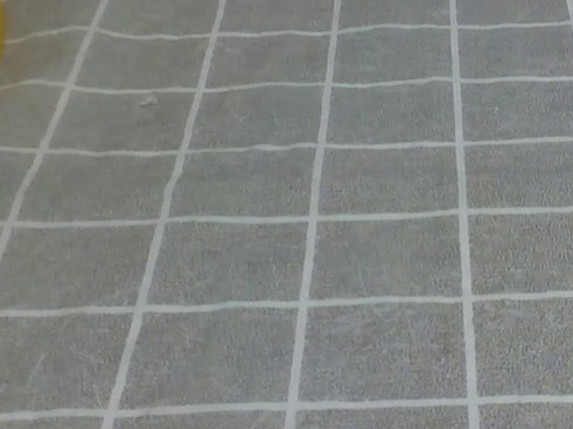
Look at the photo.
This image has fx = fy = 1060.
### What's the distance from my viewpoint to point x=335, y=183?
Looks like 14.6 inches.

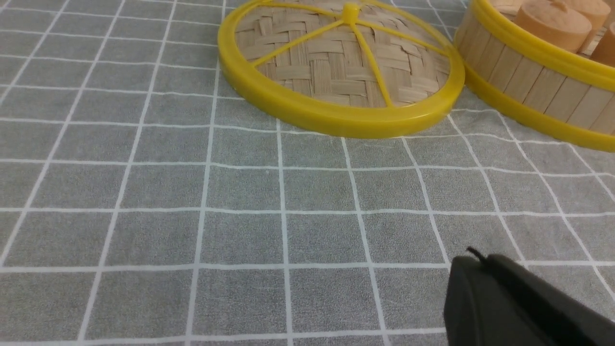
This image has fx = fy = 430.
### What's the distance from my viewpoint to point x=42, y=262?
Looks like 8.4 inches.

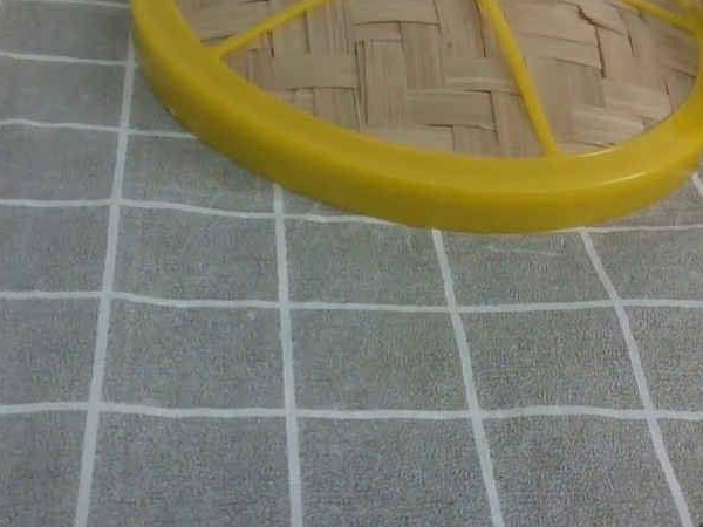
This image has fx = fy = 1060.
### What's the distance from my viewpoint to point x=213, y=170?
Looks like 12.7 inches.

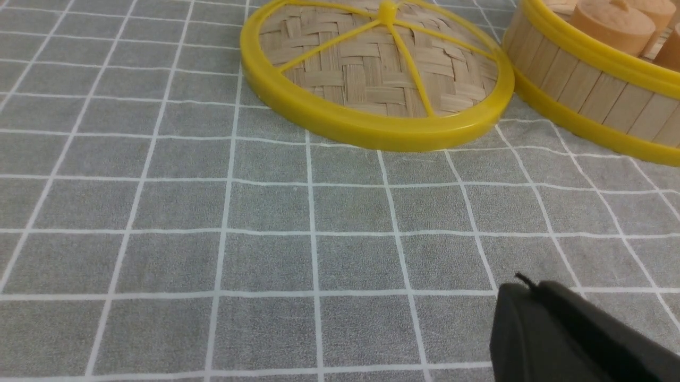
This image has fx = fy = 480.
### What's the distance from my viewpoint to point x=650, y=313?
Looks like 9.9 inches.

